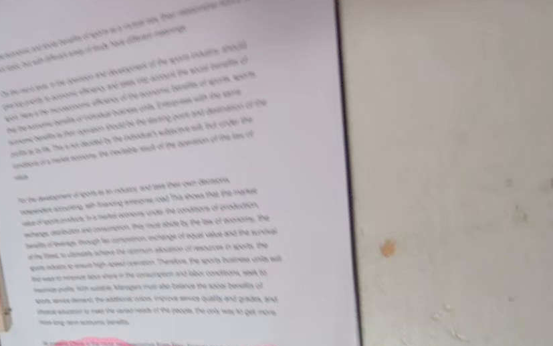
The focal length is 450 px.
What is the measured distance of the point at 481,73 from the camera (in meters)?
0.214

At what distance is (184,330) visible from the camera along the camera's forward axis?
23.9 centimetres

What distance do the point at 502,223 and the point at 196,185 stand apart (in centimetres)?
13.4

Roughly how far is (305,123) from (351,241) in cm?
5.7

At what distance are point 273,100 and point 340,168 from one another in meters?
0.043

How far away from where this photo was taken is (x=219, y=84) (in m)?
0.222

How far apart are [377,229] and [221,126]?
8.6cm

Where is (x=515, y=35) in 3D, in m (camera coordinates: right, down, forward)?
(0.090, -0.050, 0.211)

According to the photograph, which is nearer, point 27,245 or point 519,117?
point 519,117

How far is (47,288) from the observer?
243 millimetres

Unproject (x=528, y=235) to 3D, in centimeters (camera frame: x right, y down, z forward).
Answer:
(10.1, 2.6, 22.0)

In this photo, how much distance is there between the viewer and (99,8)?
221 mm

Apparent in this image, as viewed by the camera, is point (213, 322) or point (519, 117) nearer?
point (519, 117)

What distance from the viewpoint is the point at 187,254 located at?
234 mm

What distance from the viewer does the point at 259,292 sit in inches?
9.14

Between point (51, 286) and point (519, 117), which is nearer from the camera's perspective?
point (519, 117)

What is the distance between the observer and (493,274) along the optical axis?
223 mm

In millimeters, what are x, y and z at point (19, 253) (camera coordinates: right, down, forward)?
(-154, 45, 242)

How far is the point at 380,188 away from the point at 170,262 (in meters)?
0.109

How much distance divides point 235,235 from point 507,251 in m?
0.116

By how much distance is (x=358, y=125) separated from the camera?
0.220 meters
